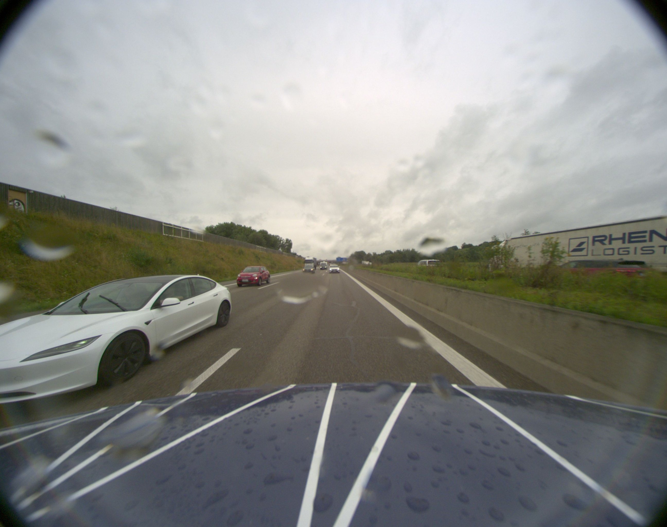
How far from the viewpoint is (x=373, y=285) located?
597 inches

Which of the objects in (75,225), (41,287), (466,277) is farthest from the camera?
(75,225)

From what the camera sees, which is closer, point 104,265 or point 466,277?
point 466,277

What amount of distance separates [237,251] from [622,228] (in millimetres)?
55108

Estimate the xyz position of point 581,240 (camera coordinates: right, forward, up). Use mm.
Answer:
(16792, 15913, 1766)

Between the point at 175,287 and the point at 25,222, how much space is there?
76.1ft

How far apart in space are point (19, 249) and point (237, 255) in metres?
35.2

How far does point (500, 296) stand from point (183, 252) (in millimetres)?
36061

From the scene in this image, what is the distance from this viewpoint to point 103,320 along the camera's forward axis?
3.44 meters

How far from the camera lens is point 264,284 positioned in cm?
2009

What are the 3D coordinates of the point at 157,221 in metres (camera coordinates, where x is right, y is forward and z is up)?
(-25.11, 33.20, 6.34)

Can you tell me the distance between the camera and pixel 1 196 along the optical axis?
1766 cm

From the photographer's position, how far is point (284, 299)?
11.6 m

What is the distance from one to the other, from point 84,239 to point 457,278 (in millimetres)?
28409

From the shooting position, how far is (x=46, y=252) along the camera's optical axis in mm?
15887

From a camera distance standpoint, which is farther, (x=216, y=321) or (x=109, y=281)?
(x=109, y=281)

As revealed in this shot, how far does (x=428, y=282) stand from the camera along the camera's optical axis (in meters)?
8.09

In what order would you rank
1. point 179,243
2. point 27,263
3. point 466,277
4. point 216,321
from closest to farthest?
1. point 216,321
2. point 466,277
3. point 27,263
4. point 179,243

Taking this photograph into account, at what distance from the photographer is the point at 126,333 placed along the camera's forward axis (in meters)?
3.38

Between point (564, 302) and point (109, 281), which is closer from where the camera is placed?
point (564, 302)

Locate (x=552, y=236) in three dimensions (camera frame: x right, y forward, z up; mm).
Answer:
(16803, 18042, 2311)

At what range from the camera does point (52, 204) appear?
822 inches

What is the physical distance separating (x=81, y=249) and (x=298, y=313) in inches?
854
